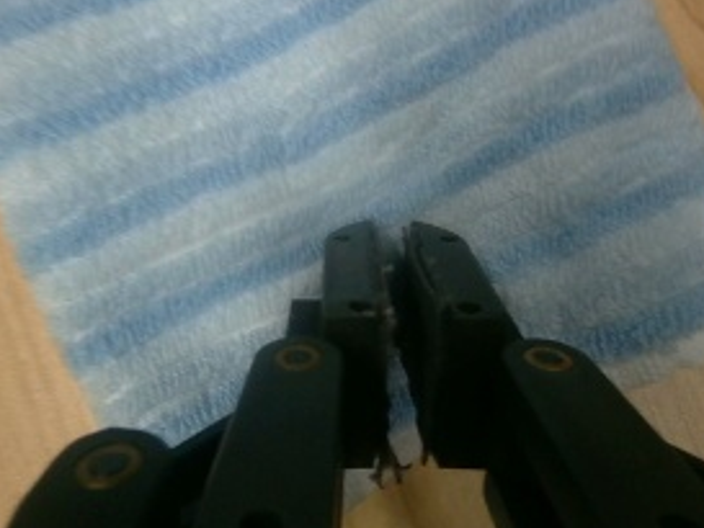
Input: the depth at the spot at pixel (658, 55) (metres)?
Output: Somewhere near 0.125 metres.
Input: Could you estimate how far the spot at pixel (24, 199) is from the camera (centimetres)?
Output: The spot at pixel (24, 199) sits about 11.8 centimetres away.
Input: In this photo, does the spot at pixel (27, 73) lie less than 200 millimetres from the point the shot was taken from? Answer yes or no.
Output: Yes.
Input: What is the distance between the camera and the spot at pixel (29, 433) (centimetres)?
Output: Maybe 11.9 centimetres.
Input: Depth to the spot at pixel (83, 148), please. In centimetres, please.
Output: Approximately 11.9 centimetres.
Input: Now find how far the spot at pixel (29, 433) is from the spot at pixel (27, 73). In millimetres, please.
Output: Somewhere around 78 millimetres.
